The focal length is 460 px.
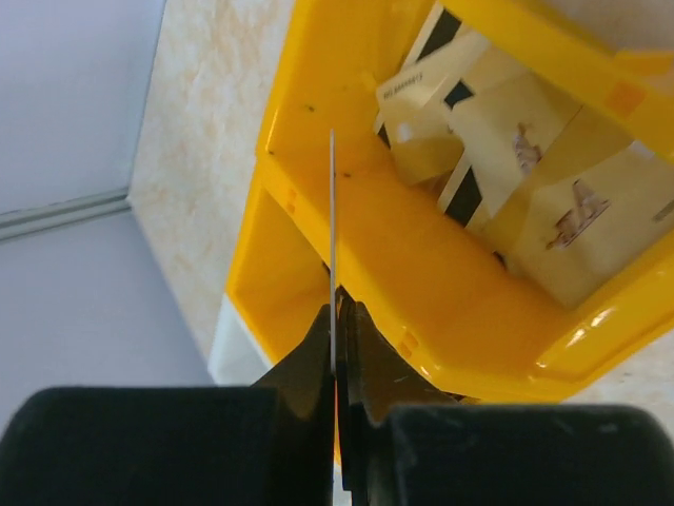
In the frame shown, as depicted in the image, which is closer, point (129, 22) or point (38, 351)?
point (129, 22)

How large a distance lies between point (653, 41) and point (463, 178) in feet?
0.284

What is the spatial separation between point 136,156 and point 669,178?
624 mm

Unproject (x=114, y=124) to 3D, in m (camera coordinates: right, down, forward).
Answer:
(-0.288, -0.166, 0.591)

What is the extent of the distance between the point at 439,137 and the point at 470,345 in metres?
0.098

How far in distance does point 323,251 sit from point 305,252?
111 millimetres

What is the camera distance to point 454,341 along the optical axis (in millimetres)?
182

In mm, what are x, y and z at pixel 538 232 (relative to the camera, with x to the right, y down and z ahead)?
(89, -9, 199)

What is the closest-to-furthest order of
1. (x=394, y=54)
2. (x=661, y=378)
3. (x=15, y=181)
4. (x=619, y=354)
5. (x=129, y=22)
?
(x=619, y=354)
(x=661, y=378)
(x=394, y=54)
(x=129, y=22)
(x=15, y=181)

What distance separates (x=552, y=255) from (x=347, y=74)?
12.5 centimetres

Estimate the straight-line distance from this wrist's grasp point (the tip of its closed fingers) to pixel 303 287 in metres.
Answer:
0.184

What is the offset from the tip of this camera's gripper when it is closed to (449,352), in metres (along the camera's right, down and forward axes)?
(0.041, 0.020, 0.028)

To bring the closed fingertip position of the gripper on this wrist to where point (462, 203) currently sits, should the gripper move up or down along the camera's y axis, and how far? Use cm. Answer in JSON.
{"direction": "up", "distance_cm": 4.3}

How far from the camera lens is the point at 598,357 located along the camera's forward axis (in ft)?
0.558

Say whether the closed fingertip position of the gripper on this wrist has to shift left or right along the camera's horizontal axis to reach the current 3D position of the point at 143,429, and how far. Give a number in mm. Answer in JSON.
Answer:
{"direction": "left", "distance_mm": 17}

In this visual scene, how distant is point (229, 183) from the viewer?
440 millimetres

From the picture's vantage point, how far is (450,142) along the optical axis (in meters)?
0.214

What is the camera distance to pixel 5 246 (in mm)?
664

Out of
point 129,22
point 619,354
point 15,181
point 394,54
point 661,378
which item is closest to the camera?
point 619,354

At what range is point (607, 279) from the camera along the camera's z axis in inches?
7.29

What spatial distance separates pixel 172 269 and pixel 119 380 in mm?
179

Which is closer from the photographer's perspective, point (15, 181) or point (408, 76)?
point (408, 76)

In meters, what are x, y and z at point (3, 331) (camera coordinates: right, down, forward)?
(-0.453, 0.107, 0.621)

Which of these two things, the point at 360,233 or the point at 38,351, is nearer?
the point at 360,233

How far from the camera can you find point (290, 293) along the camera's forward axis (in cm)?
32.3

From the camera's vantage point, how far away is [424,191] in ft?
0.789

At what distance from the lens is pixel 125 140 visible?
63.0 cm
